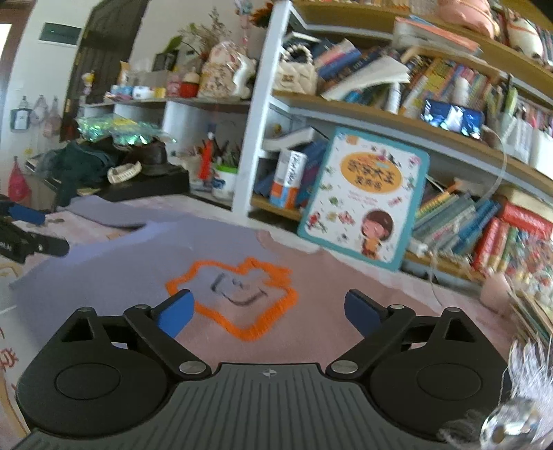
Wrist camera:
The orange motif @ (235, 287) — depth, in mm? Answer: about 318 mm
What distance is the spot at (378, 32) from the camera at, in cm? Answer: about 51.8 cm
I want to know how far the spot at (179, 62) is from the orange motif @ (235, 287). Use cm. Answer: about 122.2 cm
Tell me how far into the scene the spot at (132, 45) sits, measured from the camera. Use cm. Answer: about 118.4 cm
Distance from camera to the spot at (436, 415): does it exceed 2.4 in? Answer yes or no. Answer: no
